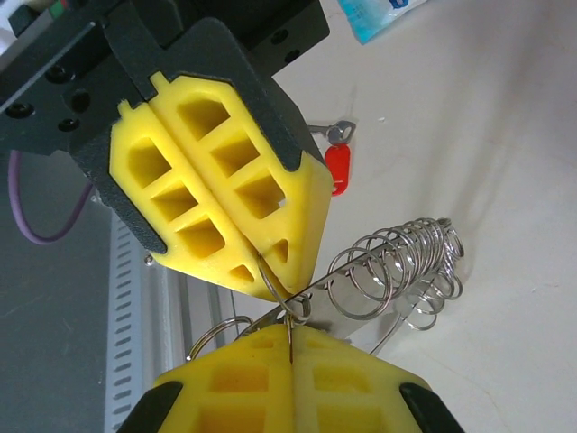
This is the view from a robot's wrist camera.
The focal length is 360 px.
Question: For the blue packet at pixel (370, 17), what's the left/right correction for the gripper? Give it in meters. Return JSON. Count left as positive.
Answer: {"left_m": -0.077}

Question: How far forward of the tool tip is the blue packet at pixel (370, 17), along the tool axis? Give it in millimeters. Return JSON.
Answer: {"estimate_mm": 329}

